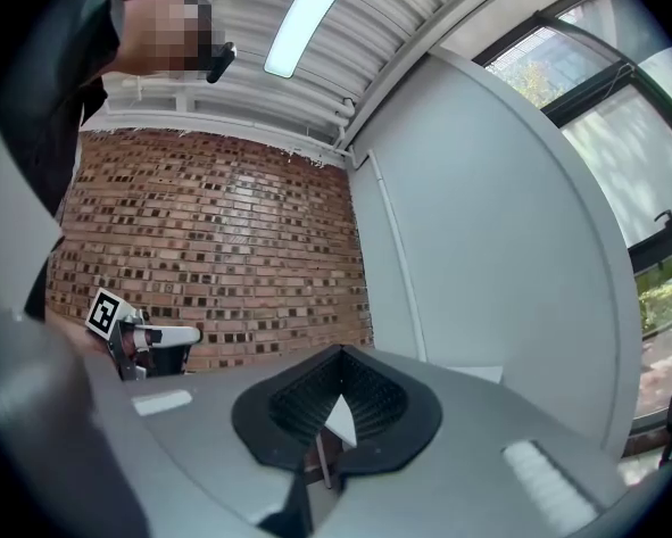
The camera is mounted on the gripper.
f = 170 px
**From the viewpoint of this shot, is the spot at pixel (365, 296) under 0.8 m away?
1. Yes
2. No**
2.

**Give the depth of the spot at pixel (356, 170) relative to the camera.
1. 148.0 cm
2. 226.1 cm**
1.

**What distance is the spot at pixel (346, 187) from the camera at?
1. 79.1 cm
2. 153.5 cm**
2.

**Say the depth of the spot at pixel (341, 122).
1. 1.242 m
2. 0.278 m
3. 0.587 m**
1.

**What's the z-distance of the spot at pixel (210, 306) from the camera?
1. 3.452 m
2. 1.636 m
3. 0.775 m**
3.

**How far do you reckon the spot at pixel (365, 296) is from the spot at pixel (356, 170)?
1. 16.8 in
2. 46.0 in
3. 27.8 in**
2.

